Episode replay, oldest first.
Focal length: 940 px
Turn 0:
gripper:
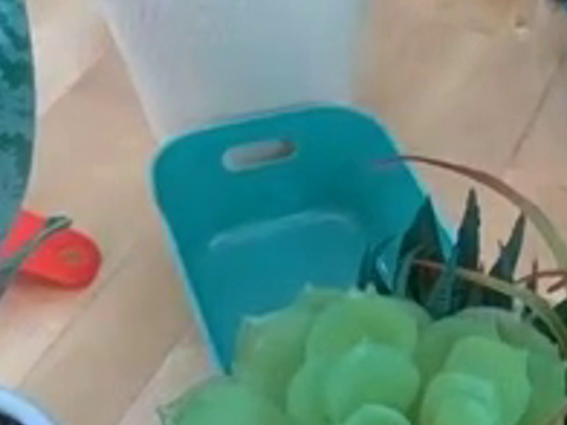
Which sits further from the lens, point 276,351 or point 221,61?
Point 221,61, by depth.
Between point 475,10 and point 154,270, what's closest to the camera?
Point 154,270, I think.
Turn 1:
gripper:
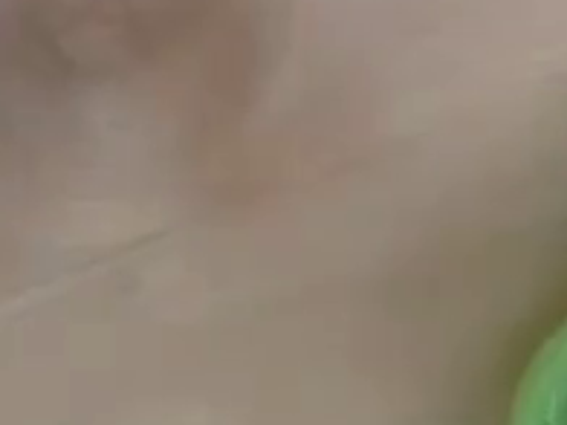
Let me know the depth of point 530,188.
Roughly 14.2 cm from the viewpoint.
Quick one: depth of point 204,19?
About 13.5 cm from the camera.
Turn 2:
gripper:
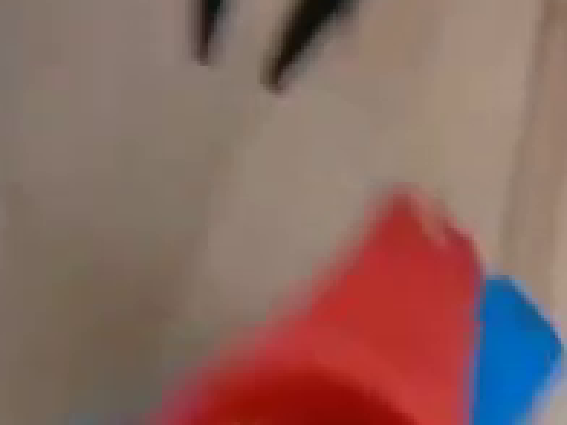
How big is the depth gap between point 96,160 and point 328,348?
The gap is 9.8 cm.
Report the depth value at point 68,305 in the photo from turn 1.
Roughly 14.1 cm.
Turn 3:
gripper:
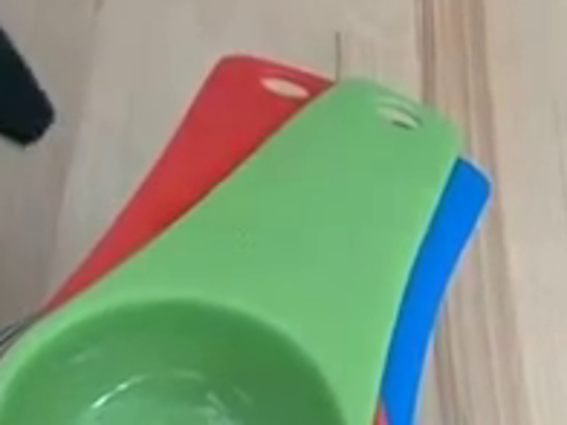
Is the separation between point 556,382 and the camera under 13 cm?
nope
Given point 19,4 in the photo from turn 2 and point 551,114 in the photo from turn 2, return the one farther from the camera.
That's point 551,114 in the photo from turn 2.
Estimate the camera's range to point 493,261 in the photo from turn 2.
The depth is 32.9 cm.
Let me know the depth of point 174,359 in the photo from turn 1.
Point 174,359 in the photo from turn 1 sits about 14.4 cm away.
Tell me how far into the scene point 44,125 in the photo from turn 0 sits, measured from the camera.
It's 55.2 cm away.
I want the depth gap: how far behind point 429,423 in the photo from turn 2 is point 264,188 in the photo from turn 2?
I'd say 12.0 cm.
